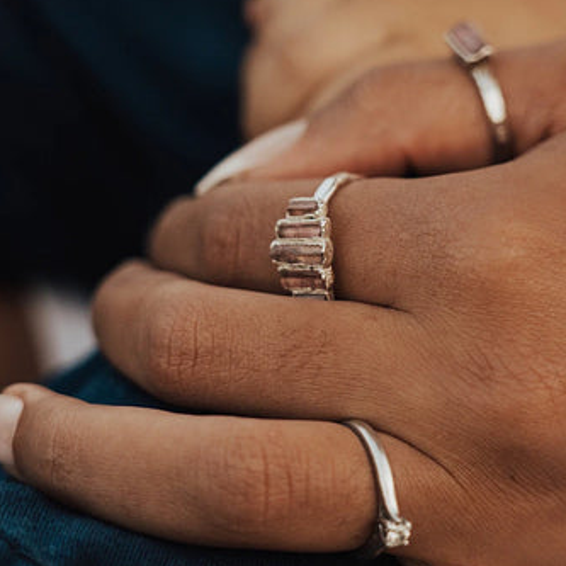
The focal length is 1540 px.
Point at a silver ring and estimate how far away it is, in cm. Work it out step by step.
Pixel: (386, 495)
Opposite edges: (362, 420), (393, 548)
Size in pixels = sqrt((393 - 362)**2 + (548 - 420)**2) = 132 px
True size ~ 1.7 cm
Distance = focal length * true size / size in pixels = 1540 * 1.7 / 132 = 19.8 cm
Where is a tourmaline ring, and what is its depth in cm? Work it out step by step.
Pixel: (483, 82)
Opposite edges: (461, 21), (509, 157)
Size in pixels = sqrt((509 - 461)**2 + (157 - 21)**2) = 144 px
True size ~ 2.2 cm
Distance = focal length * true size / size in pixels = 1540 * 2.2 / 144 = 23.5 cm
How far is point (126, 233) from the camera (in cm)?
32.0
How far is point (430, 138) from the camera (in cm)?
23.5
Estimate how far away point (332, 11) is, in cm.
26.5
